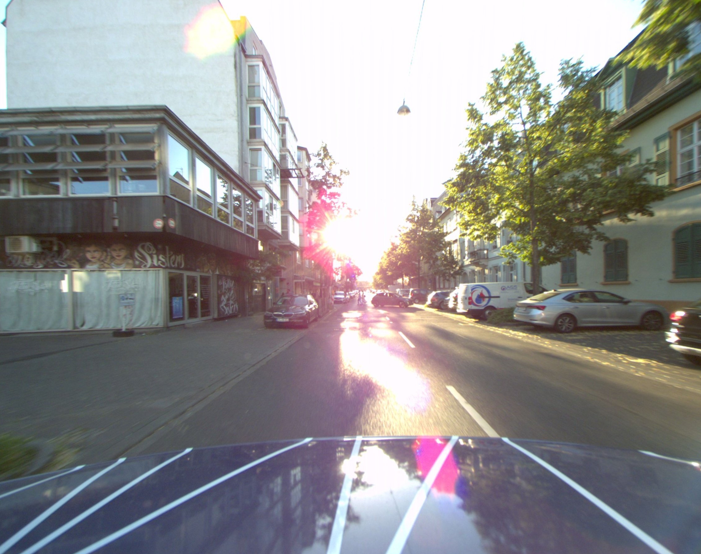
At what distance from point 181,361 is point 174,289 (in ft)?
34.9

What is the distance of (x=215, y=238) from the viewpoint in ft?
40.5

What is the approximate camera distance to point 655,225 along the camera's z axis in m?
11.7

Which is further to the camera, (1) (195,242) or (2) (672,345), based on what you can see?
(1) (195,242)

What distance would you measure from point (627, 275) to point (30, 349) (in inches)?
885

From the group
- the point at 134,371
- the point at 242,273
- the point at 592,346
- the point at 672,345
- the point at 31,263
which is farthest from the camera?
the point at 242,273

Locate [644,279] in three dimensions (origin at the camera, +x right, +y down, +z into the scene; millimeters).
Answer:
(12985, 146, 12055)

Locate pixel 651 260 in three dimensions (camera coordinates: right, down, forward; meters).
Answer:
(12.94, -0.66, 11.76)

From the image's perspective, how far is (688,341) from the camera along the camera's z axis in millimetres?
4718

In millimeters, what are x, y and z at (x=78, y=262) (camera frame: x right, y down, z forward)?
(-9639, -473, 10484)

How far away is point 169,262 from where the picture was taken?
11254 millimetres

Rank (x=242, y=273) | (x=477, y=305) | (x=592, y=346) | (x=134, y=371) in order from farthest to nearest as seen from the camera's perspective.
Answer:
1. (x=242, y=273)
2. (x=477, y=305)
3. (x=592, y=346)
4. (x=134, y=371)

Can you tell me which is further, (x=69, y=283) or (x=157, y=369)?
(x=69, y=283)

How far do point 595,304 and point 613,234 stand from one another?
7.32 metres

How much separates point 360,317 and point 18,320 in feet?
47.0

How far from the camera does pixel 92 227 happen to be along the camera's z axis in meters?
9.42

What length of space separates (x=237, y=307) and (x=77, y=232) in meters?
8.02

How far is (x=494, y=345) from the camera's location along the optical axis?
8.40 metres

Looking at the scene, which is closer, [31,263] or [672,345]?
[672,345]

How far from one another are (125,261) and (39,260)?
264 centimetres

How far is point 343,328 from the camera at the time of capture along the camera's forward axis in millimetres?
12993

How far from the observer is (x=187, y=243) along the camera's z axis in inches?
440

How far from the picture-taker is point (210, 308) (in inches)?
552
